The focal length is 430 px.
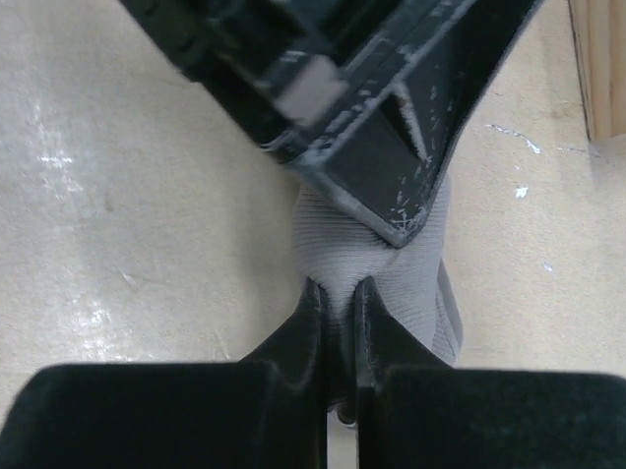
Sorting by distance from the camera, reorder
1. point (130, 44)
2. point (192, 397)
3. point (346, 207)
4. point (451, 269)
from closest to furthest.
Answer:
point (192, 397) → point (346, 207) → point (130, 44) → point (451, 269)

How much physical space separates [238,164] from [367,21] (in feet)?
0.362

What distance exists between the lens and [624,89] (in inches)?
6.77

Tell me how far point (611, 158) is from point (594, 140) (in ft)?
0.053

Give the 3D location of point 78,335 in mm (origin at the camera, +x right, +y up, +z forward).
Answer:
(-81, -35, 154)

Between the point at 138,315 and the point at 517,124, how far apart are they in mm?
177

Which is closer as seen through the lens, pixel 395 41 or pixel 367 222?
pixel 395 41

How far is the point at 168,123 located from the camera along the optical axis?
16.1cm

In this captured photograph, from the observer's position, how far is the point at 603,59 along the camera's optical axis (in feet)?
0.590

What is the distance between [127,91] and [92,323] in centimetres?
8.3

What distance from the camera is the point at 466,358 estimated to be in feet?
0.593

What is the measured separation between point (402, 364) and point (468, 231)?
0.395 ft

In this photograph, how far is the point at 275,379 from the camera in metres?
0.039

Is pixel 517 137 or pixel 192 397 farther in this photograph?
pixel 517 137

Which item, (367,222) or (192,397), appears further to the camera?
(367,222)

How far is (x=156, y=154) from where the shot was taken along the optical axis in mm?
160

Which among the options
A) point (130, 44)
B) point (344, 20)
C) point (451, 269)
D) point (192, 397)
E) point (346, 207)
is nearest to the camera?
point (192, 397)

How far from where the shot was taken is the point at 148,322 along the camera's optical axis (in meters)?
0.159

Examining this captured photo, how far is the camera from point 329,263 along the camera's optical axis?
0.125m

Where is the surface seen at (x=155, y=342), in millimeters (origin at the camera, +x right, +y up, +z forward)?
(-57, -39, 159)

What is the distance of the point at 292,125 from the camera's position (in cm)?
6.3

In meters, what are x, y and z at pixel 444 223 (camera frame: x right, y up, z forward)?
(0.048, 0.004, 0.152)

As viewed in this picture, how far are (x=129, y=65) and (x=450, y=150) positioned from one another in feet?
0.388
